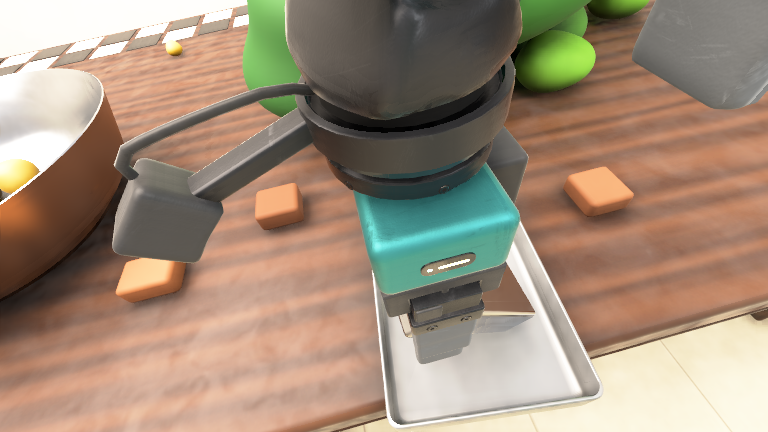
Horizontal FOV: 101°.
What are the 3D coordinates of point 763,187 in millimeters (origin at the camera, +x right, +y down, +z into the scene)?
(428, -32, 356)

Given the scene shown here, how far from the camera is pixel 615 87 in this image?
1.654 ft

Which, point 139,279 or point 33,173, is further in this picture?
point 33,173

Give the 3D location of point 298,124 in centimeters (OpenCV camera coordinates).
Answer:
(-2.6, -2.8, 9.6)

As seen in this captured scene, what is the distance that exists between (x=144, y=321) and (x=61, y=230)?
145mm

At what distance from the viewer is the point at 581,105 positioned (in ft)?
1.595

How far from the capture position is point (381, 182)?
0.099 metres

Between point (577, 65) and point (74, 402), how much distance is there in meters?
0.722

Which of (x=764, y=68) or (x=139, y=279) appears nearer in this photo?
(x=764, y=68)

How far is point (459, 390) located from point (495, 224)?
0.735 feet

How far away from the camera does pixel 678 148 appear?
40.7cm

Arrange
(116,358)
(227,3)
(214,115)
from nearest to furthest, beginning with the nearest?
(214,115) < (116,358) < (227,3)

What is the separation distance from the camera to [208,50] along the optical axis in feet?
2.653

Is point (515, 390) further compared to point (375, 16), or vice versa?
point (515, 390)

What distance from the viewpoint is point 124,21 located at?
1571 millimetres

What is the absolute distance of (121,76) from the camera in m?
0.772

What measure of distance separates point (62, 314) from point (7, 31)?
6.808ft

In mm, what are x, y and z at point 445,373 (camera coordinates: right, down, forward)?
(53, 137, 274)

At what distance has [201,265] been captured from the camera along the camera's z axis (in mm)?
383

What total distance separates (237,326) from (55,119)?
537mm

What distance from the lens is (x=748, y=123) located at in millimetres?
420

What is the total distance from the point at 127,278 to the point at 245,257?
0.401 ft

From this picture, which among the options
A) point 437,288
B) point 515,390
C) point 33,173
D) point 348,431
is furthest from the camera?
point 348,431
